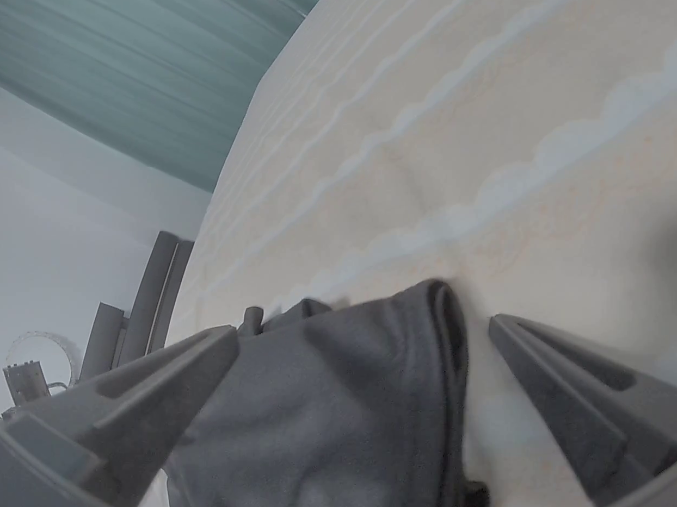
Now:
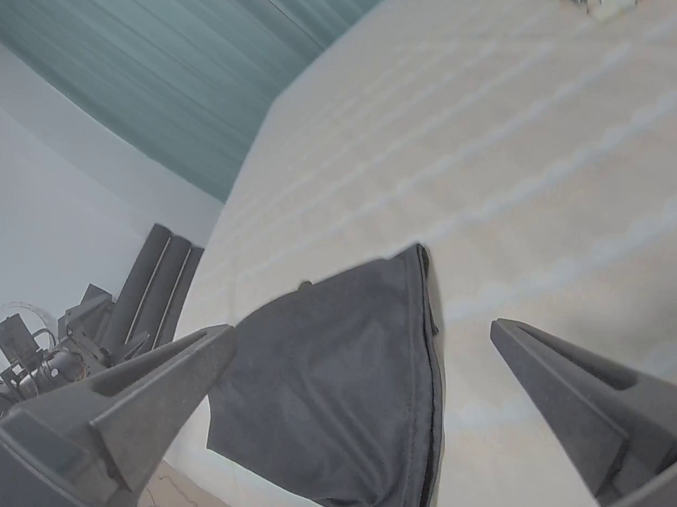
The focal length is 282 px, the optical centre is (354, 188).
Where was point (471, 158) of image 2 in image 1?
[535, 31]
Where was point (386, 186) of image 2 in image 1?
[376, 125]
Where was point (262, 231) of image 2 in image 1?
[231, 227]
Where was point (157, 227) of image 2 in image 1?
[163, 235]
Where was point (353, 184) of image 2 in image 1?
[328, 137]
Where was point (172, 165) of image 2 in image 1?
[171, 169]
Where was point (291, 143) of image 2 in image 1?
[268, 114]
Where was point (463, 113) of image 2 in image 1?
out of view
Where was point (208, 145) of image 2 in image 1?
[203, 143]
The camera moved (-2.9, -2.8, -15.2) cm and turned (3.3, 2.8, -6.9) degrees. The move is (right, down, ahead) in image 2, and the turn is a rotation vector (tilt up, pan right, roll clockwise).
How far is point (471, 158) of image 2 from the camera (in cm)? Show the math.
Same point in image 1: (535, 31)
Lens distortion: too large to triangulate
Estimated depth ≈ 26.9 cm
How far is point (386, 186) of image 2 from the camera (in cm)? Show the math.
Same point in image 1: (376, 125)
Lens distortion: small
With the camera's turn undone = (376, 125) rotated by (-3.3, -2.8, 6.9) degrees = (368, 144)
Parallax in y = 144 − 186 = -42 px
Pixels from centre = 144 − 188 = -44 px
Depth = (focal length × move down − pixels from centre × move ahead) ÷ parallax = (282 × (-2.8) − (-44) × (-15.2)) ÷ (-42) = (-789.6 − 668.8) ÷ (-42) = -1458.4 ÷ (-42) = 34.7 cm
